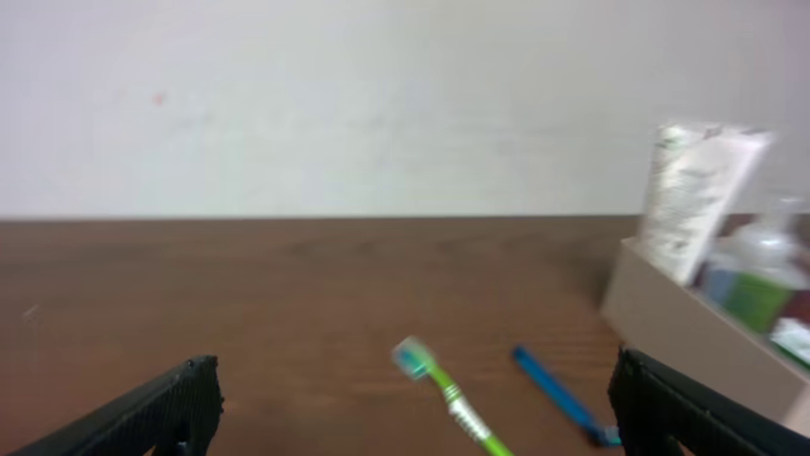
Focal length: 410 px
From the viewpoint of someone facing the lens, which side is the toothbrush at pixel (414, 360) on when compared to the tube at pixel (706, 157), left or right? right
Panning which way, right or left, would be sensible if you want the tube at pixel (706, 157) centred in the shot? right
